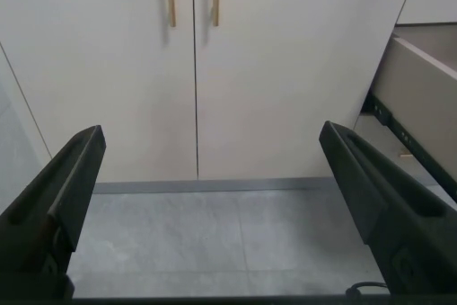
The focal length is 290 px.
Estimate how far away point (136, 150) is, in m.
0.779
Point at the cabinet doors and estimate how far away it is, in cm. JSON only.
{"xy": [283, 71], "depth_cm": 63.4}
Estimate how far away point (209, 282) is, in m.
0.745
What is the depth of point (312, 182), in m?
0.949
